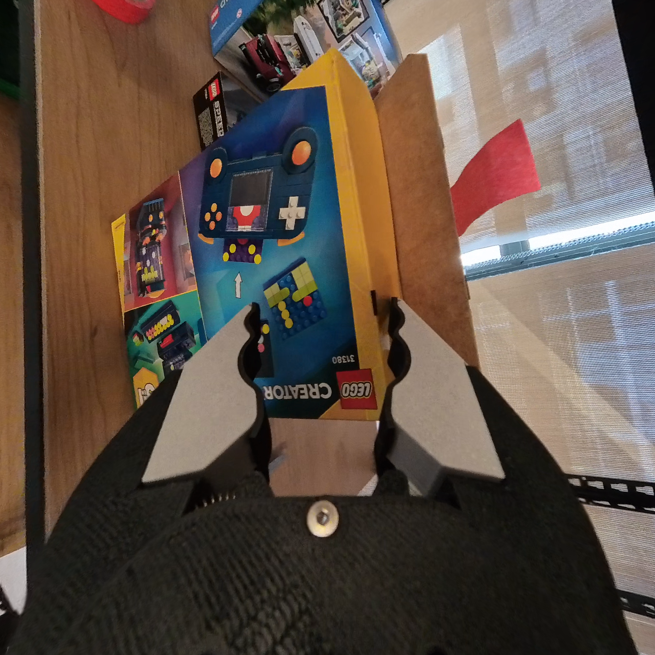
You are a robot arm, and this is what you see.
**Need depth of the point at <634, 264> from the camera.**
It's 46.3 cm away.

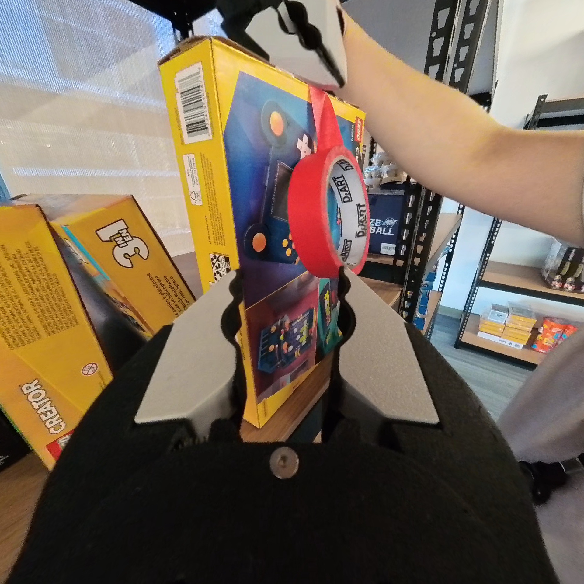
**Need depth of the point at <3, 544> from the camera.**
It's 15.1 cm away.

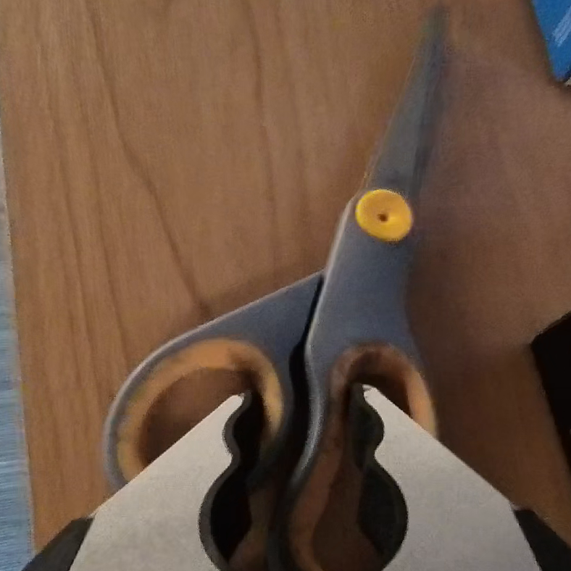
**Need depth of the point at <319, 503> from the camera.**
It's 13.6 cm away.

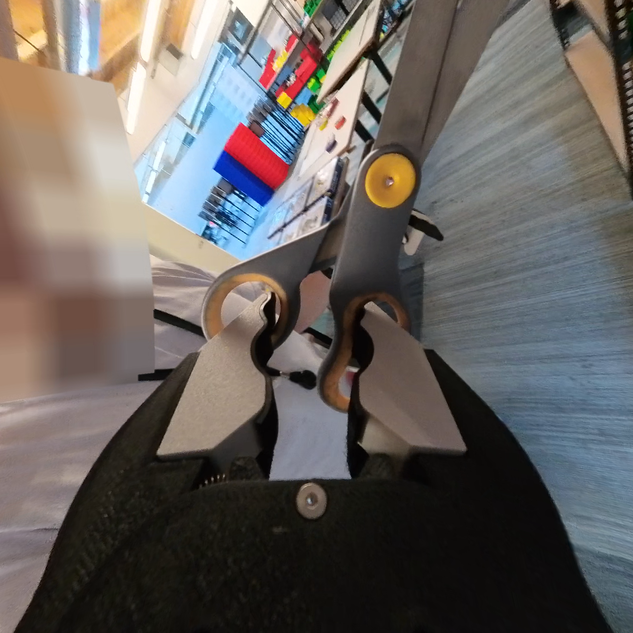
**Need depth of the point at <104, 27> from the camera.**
It's 401.9 cm away.

